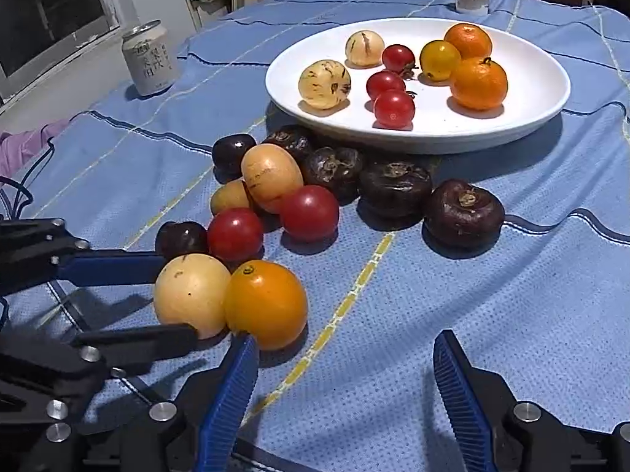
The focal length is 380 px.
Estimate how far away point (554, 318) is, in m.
0.16
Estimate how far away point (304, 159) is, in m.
0.24
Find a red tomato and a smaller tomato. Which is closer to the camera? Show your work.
Red tomato: at (309, 210), depth ≈ 19.4 cm
Smaller tomato: at (394, 111), depth ≈ 24.8 cm
Comparison: 19.4 < 24.8
Closer to the camera: red tomato
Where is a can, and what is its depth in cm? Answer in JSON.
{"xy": [152, 64], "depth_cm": 38.4}
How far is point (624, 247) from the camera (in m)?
0.18
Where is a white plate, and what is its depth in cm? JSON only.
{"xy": [548, 80], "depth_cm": 27.2}
